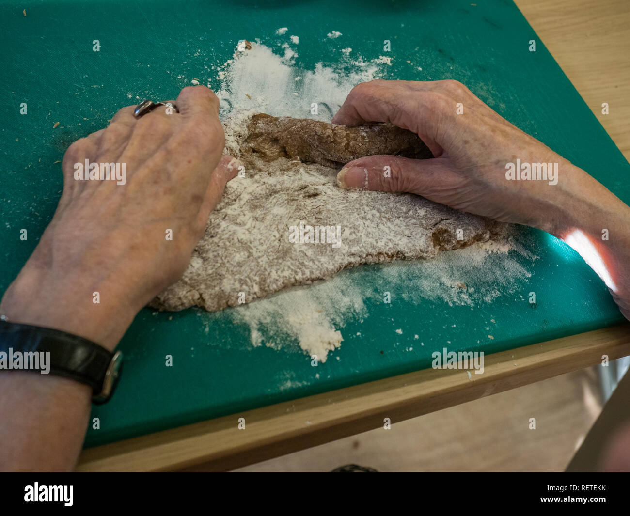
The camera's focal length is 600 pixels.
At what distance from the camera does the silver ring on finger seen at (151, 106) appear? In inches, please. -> 15.1 inches
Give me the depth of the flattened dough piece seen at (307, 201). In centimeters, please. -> 41.0 centimeters
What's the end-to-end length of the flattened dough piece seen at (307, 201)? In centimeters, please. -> 24.1 centimeters
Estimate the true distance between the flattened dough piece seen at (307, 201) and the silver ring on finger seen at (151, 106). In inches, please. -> 4.6 inches
